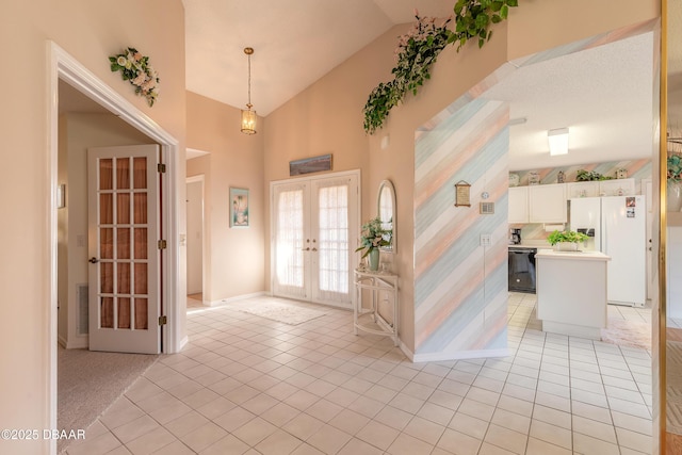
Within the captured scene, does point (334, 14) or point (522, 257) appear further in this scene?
point (522, 257)

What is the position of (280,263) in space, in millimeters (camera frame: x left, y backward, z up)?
(1072, -5680, -645)

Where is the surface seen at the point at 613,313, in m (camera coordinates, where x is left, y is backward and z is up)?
(-3.94, -4.61, -1.25)

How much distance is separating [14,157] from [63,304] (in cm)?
289

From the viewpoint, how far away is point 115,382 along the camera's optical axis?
102 inches

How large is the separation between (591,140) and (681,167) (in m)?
3.95

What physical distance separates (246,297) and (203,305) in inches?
28.4

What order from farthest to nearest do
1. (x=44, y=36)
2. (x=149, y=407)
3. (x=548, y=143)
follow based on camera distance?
(x=548, y=143) → (x=149, y=407) → (x=44, y=36)

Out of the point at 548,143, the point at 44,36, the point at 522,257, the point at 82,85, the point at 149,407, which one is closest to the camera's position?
the point at 44,36

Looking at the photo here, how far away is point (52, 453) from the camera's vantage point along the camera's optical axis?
5.06 feet

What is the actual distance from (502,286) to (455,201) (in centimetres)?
95

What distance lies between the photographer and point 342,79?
15.7 feet

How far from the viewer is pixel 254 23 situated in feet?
12.3

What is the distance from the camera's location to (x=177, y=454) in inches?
70.6

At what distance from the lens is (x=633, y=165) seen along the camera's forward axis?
556cm

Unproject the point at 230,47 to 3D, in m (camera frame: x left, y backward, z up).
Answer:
(1.43, -4.13, 2.33)

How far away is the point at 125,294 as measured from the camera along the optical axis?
323cm

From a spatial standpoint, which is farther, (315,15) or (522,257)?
(522,257)

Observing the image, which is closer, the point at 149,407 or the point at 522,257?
the point at 149,407

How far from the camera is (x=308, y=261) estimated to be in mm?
5297

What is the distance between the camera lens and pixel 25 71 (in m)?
1.38

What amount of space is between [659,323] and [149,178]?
3.81 meters

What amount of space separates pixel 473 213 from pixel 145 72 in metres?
3.05
